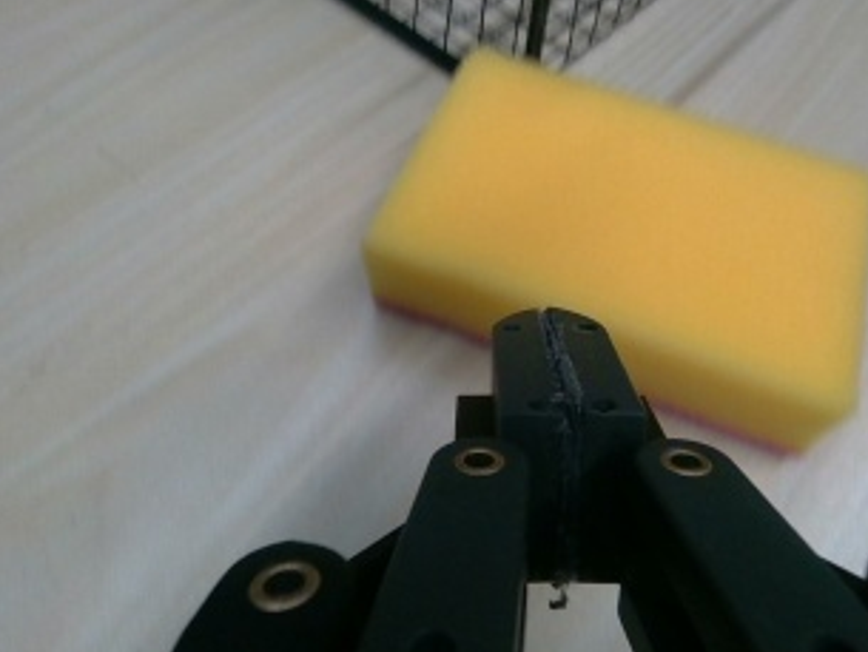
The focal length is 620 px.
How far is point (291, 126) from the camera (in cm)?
18.8
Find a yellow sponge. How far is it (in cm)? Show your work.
Location: (584, 200)
Opposite edges: (404, 169), (860, 322)
Size in pixels = √((860 − 404)² + (322 − 169)²) = 481 px
True size ≈ 10.7 cm
Distance = focal length × true size ÷ size in pixels = 620 × 10.7 ÷ 481 = 13.8 cm
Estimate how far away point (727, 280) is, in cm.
13.5
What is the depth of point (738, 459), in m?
0.147
